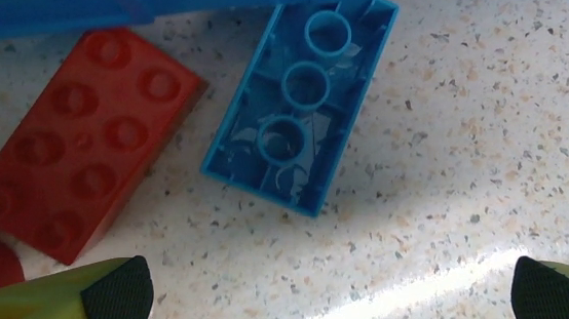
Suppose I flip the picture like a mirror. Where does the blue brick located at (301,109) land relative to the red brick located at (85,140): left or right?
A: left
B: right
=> A
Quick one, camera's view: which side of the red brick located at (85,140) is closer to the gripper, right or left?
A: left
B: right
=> B
